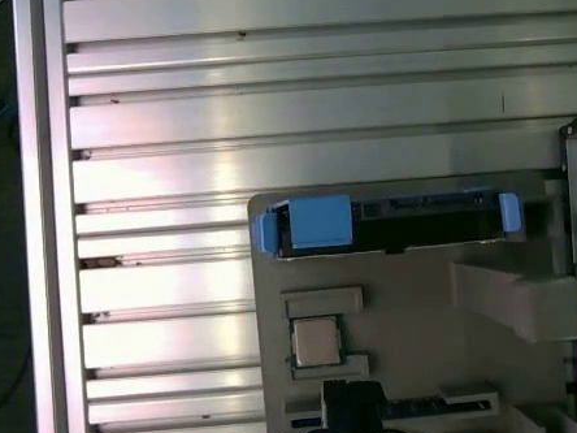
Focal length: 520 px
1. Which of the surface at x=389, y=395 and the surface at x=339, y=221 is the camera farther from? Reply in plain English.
The farther one is the surface at x=389, y=395.
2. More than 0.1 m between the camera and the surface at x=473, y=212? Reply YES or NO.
YES
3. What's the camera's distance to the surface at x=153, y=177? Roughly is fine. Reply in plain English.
That's 0.38 m.
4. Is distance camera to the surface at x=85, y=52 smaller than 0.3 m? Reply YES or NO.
NO
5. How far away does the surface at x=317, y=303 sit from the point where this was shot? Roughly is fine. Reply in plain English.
Maybe 0.36 m.
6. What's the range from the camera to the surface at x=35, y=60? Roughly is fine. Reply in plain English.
Somewhere near 0.39 m.
